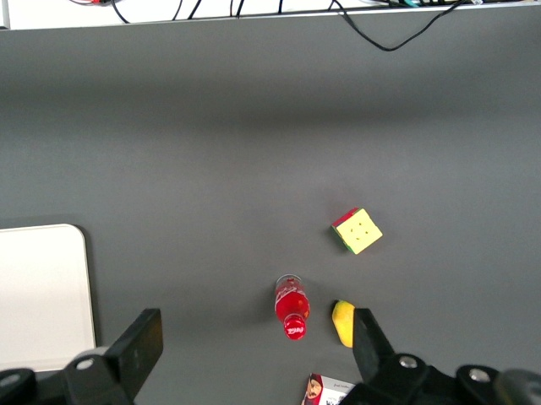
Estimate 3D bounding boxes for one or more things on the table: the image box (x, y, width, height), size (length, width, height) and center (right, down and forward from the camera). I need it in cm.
red soda bottle: [275, 274, 34, 66]; [4.6, 4.5, 18.5]; [3.1, 15.0, 50.4] cm

